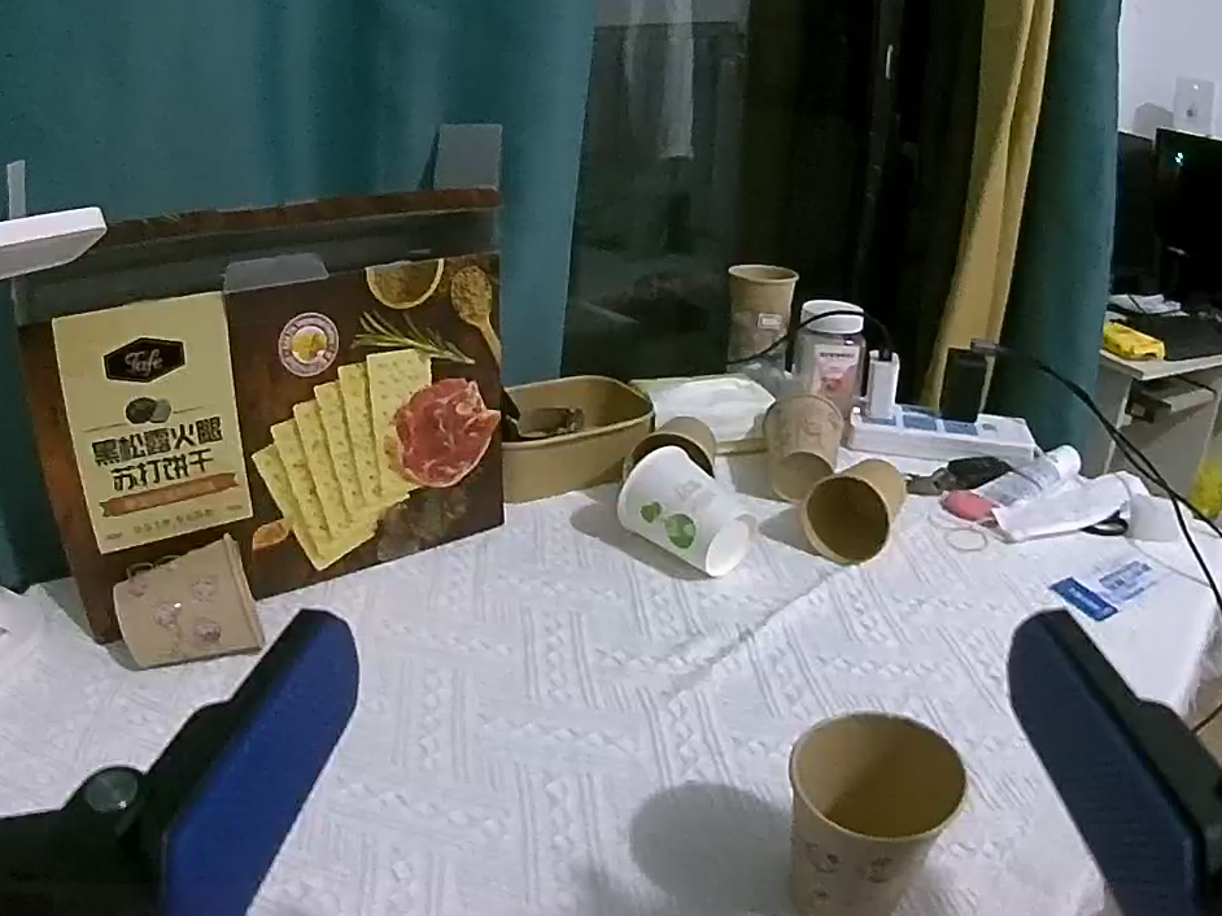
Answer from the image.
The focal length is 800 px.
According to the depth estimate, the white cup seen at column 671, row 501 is 0.566 m from the camera.
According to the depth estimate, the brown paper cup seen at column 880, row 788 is 0.319 m from the camera.
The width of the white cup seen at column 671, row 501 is 0.062 m.
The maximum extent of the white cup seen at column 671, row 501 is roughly 0.104 m.
